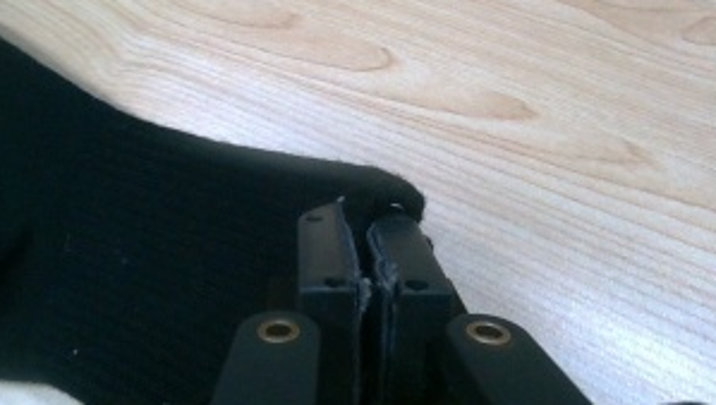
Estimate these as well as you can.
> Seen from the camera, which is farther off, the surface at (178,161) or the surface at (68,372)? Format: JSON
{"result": "surface at (178,161)"}
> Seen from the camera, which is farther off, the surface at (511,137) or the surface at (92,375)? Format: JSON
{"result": "surface at (511,137)"}
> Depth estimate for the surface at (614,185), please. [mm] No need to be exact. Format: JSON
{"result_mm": 166}
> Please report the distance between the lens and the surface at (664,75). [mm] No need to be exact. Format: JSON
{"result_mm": 185}
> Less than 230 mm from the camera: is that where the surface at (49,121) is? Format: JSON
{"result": true}
